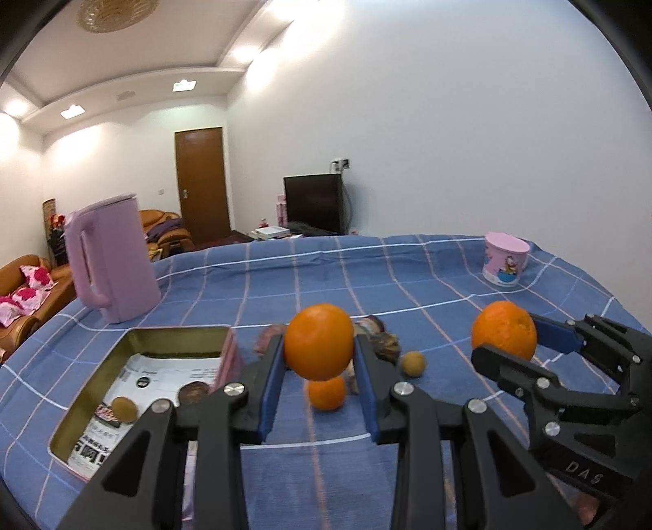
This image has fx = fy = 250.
Prompt: A laser rangefinder at the camera fires one pulse that strikes both the smooth round orange at <320, 334> and the pink cup. Does the reflection off the smooth round orange at <320, 334> come back later?
a) yes b) no
Response: b

Prompt: Which is horizontally closer to the right edge of the image, the smooth round orange at <320, 334> or the pink kettle?
a) the smooth round orange b) the pink kettle
Response: a

Prompt: Claim one: the pink kettle sits left of the smooth round orange at <320, 334>. Claim two: the pink kettle sits right of the smooth round orange at <320, 334>. Which claim is false, the second claim or the first claim?
a) the second claim b) the first claim
Response: a

Prompt: If a ripple spread out evenly in all directions from the camera, which object would it pass first, the smooth round orange at <320, 334> or the pink kettle?
a) the pink kettle b) the smooth round orange
Response: b

